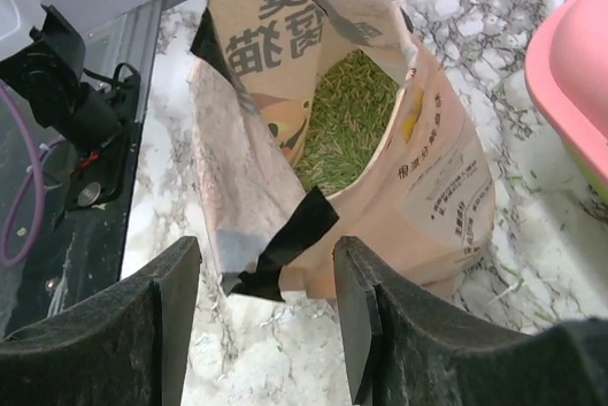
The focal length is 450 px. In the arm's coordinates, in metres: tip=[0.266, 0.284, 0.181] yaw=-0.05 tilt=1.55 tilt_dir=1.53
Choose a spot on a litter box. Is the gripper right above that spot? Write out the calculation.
Litter box: at (590, 53)
Where the gripper would land: (266, 242)
Error right in the picture: about 0.144 m
Error up in the picture: about 0.105 m
Picture right, in the arm's axes = (cos(yaw), sin(yaw)) = (cos(-0.05), sin(-0.05)) = (0.999, -0.050)
Picture up, in the arm's axes = (-sin(yaw), cos(yaw)) = (0.050, 0.999)
Move = error right * picture right + error up * picture up = 0.144 * (0.999, -0.050) + 0.105 * (0.050, 0.999) = (0.149, 0.098) m
New position = tip + move = (0.266, 0.284) + (0.149, 0.098) = (0.415, 0.382) m
Distance to move = sqrt(0.149^2 + 0.098^2) = 0.178 m
Lined up (within 0.02 m)? 0.178 >= 0.02, so no
